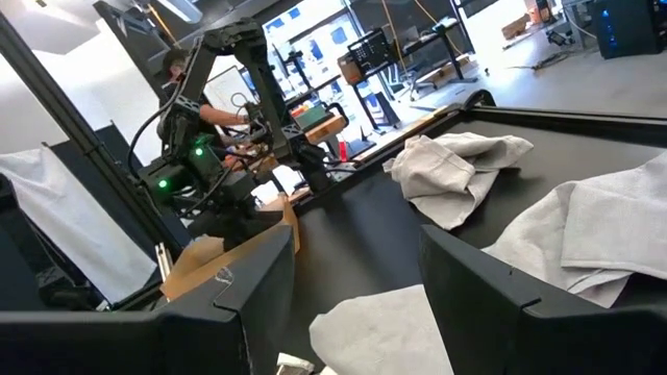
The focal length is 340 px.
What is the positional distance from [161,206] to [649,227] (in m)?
0.661

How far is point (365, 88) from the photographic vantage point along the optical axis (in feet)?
13.824

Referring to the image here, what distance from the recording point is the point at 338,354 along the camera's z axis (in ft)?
0.975

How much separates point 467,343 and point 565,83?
3.478 m

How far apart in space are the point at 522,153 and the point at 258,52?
0.520 meters

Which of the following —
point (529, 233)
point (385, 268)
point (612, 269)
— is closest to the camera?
point (612, 269)

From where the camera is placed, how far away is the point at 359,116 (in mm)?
4298

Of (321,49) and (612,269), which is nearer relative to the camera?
(612,269)

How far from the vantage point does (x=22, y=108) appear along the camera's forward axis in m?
2.993

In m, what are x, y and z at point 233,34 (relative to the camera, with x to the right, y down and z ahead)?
(-0.189, -0.290, 0.657)

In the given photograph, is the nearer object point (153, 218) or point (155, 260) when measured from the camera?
point (153, 218)

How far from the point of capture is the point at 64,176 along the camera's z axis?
3.076m

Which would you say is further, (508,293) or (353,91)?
(353,91)

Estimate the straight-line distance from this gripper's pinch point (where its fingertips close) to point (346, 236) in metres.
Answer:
0.453

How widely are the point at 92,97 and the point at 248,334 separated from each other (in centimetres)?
403.3

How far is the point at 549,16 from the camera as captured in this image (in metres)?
4.418

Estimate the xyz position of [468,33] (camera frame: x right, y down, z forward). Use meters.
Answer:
(1.809, -1.983, 4.457)

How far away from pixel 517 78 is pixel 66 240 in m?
4.563

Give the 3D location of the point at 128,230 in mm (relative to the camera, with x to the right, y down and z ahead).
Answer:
(-2026, 469, 3369)

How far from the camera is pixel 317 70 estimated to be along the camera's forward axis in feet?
13.848

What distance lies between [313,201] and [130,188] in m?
0.384

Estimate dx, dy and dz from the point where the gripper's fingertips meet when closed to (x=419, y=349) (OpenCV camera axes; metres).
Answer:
(0.061, 0.116, 0.165)

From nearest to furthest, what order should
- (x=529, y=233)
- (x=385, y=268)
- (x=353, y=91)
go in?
(x=529, y=233) < (x=385, y=268) < (x=353, y=91)

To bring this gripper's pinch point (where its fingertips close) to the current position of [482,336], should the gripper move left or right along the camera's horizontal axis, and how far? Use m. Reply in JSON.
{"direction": "right", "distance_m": 0.021}

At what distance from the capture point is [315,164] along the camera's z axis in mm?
748

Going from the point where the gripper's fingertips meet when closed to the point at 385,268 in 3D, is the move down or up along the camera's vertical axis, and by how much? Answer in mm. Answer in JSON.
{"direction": "down", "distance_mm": 87}

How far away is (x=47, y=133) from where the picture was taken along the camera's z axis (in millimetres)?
3067
